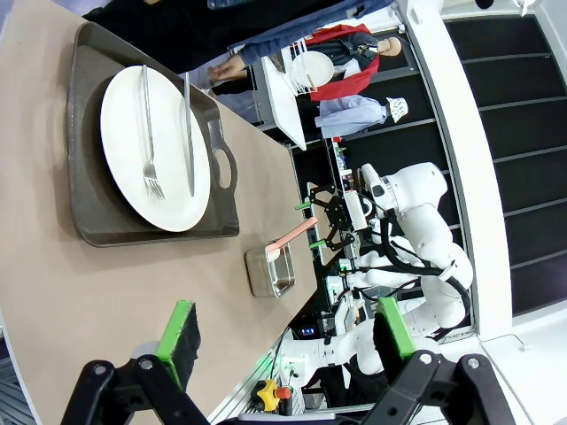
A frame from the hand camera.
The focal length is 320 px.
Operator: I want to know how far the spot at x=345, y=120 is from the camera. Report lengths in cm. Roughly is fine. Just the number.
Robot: 306
